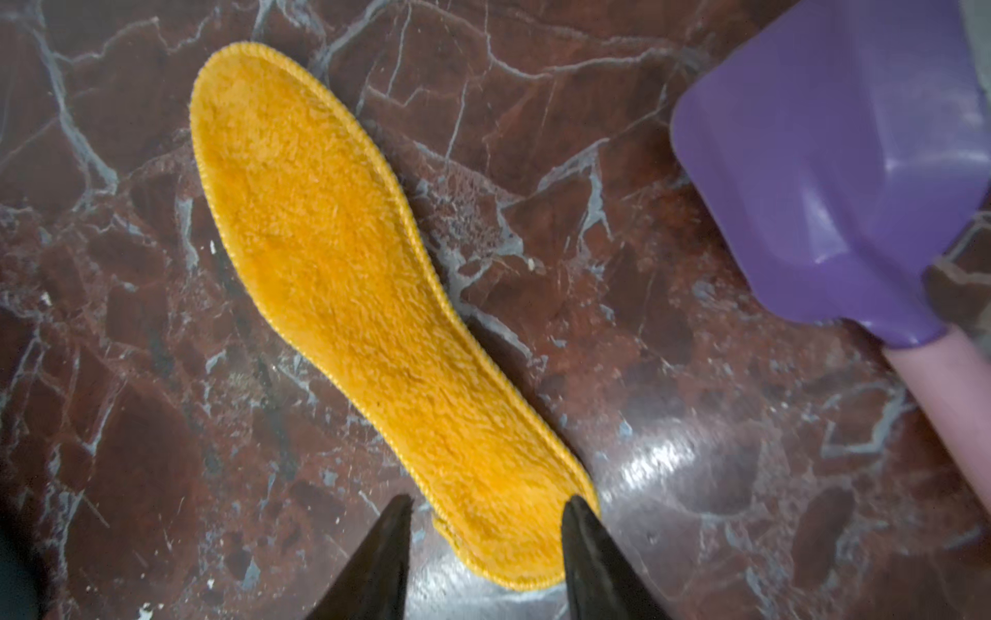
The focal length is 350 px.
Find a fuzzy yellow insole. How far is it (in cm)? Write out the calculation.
Position in the image: (304, 195)
Opposite edges: (209, 60), (547, 585)
Size in pixels = √((547 − 209)² + (585 − 60)²) = 624 px
Real size ≈ 24.4 cm
Depth = focal length × real size ÷ size in pixels = 350 × 24.4 ÷ 624 = 13.7 cm
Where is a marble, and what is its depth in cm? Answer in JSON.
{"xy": [197, 476], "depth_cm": 17.4}
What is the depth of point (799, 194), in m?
0.108
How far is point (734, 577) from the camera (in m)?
0.138
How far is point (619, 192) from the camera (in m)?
0.130
